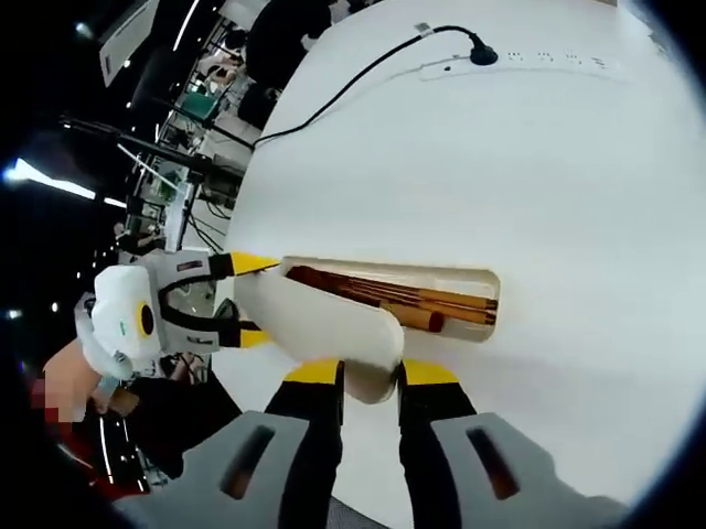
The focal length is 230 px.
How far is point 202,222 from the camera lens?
1659 millimetres

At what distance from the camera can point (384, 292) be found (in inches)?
7.85

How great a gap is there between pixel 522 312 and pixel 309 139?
38.2 centimetres

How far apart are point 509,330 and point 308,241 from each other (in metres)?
0.243

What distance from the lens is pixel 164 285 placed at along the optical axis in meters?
0.151

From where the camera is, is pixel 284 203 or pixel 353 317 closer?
pixel 353 317

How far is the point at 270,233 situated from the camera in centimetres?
35.3

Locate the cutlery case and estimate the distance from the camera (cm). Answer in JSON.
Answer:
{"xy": [464, 302], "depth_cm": 15.8}

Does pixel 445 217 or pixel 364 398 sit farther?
pixel 445 217

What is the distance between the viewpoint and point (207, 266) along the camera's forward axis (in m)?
0.176

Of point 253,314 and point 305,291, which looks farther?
point 253,314

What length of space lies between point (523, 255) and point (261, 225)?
382mm

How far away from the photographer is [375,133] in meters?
0.261

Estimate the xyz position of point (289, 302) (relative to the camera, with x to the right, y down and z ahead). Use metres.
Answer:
(-0.055, 0.033, 0.163)

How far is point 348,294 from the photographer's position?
223 millimetres

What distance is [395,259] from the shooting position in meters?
0.212

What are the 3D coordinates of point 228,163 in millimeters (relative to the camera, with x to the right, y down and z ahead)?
(-1155, -798, 1629)

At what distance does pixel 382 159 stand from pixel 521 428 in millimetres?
296
